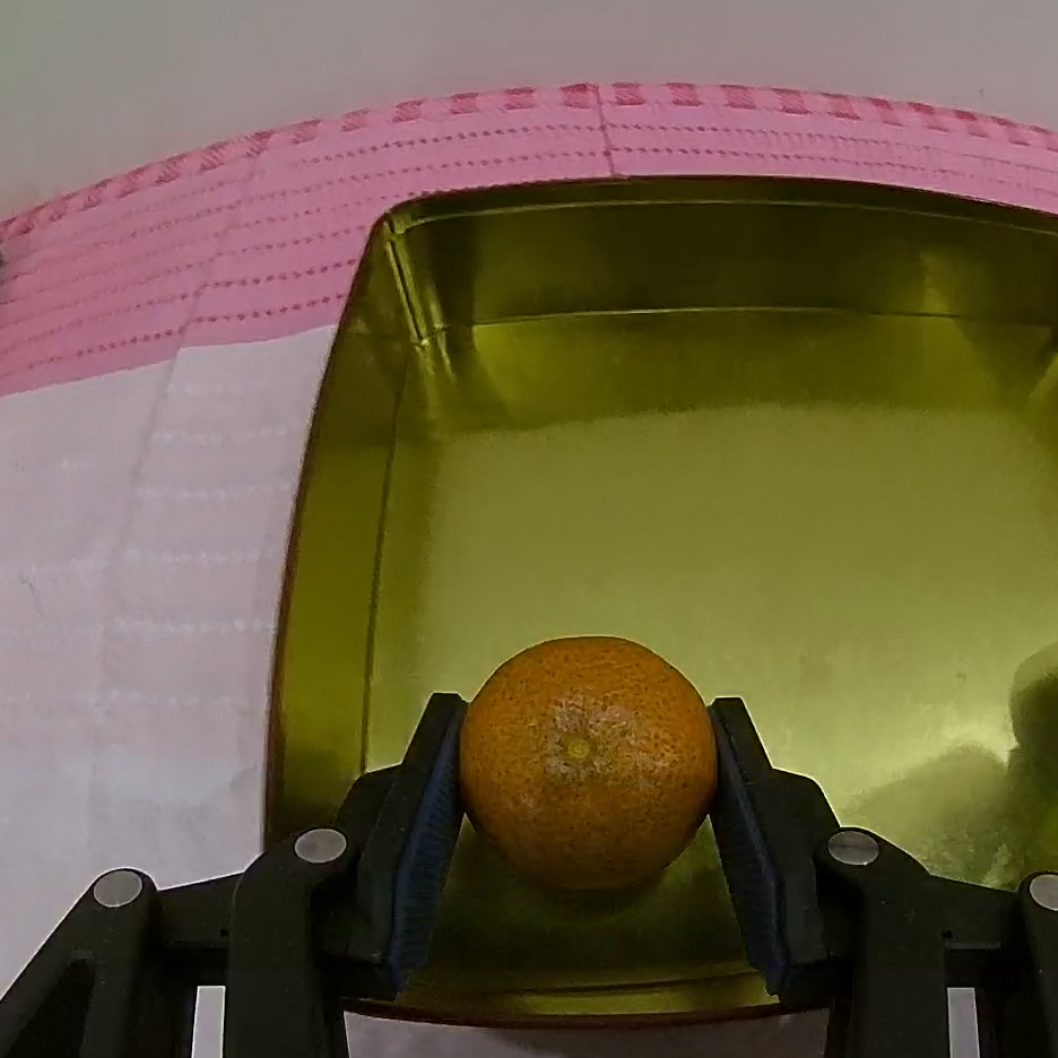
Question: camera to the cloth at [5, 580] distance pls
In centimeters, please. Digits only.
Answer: 16.2

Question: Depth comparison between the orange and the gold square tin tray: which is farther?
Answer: gold square tin tray

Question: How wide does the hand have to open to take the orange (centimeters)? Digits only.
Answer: 3.9

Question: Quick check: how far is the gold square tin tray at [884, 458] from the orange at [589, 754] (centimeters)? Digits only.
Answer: 12.5

